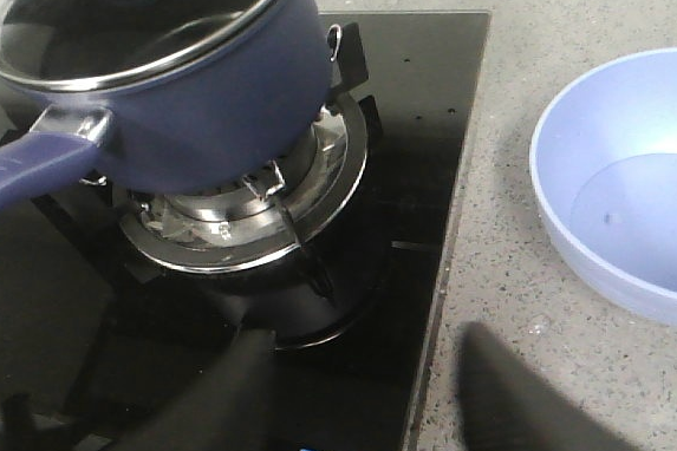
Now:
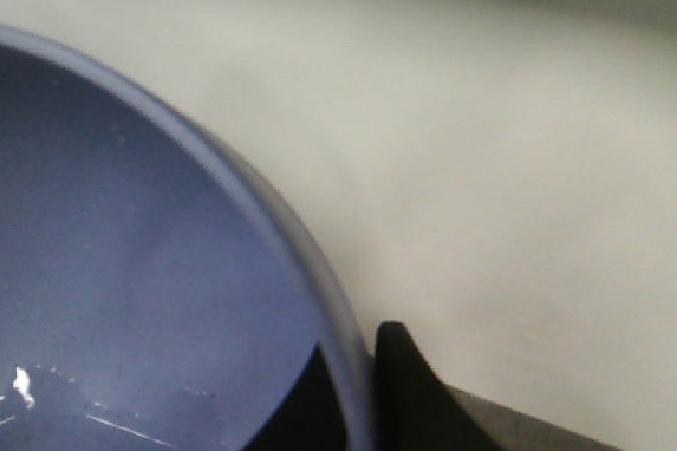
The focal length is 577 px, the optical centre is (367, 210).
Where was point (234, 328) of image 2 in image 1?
out of view
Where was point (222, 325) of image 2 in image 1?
out of view
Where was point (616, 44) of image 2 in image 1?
out of view
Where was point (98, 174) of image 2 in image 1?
out of view
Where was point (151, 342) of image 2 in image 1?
out of view
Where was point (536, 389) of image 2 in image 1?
out of view
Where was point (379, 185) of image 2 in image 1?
out of view
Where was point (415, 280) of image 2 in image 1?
out of view
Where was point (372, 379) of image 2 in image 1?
on the gripper
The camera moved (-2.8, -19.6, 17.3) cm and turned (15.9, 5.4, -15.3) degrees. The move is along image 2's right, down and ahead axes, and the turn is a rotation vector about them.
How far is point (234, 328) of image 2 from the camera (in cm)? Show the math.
Match in image 1: out of view, so can't triangulate
Depth by eye ≈ 15.3 cm
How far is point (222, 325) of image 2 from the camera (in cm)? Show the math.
Match in image 1: out of view, so can't triangulate
Depth by eye ≈ 15.3 cm
